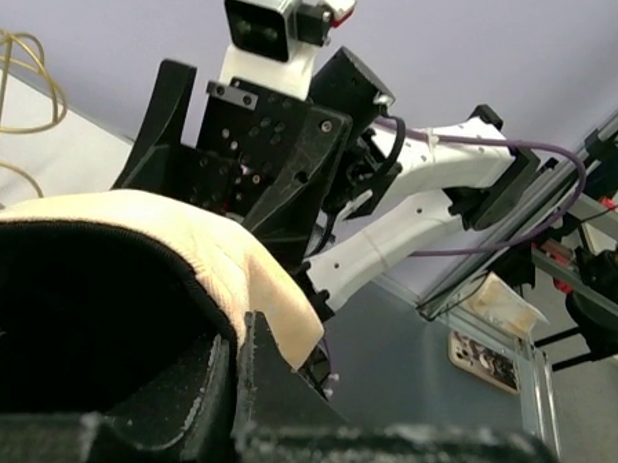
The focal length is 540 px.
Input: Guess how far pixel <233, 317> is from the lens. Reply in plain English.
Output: Measured from the camera, pixel <233, 317> is 124 millimeters away.
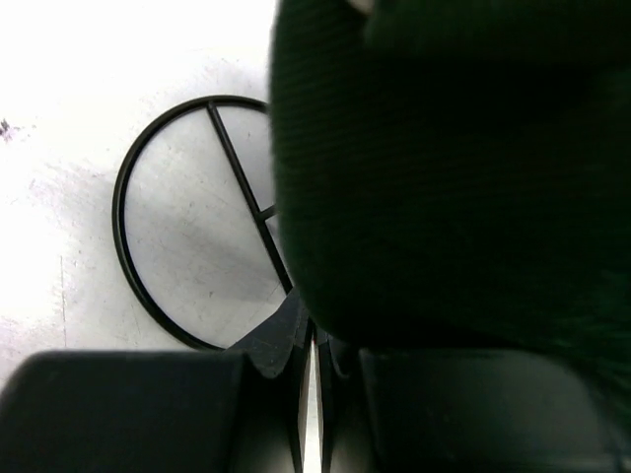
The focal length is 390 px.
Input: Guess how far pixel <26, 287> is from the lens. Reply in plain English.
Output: Measured from the camera, pixel <26, 287> is 148 millimeters away.
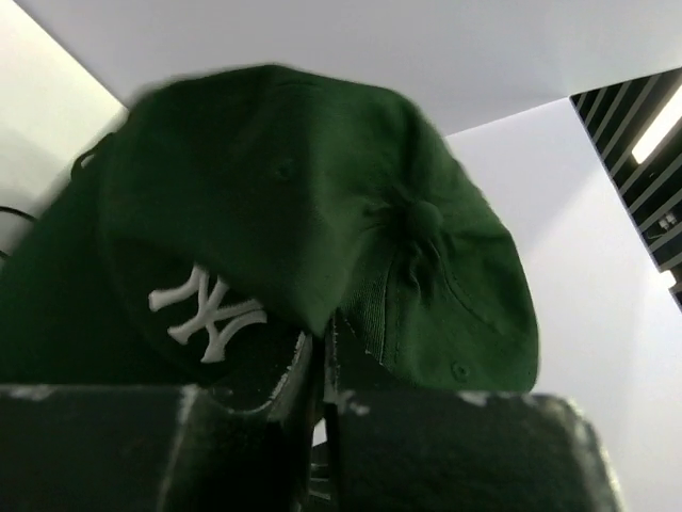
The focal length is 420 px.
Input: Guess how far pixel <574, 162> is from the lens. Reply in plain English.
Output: Measured from the camera, pixel <574, 162> is 1034 millimeters away.
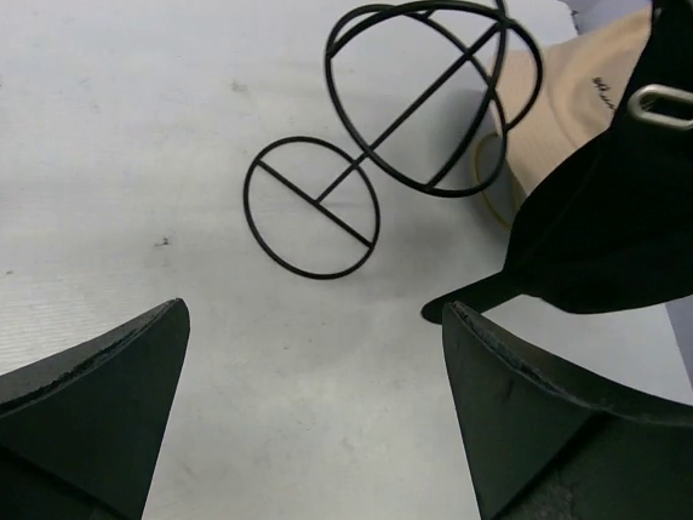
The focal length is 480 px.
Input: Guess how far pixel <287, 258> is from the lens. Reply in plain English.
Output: Measured from the camera, pixel <287, 258> is 427 millimeters away.
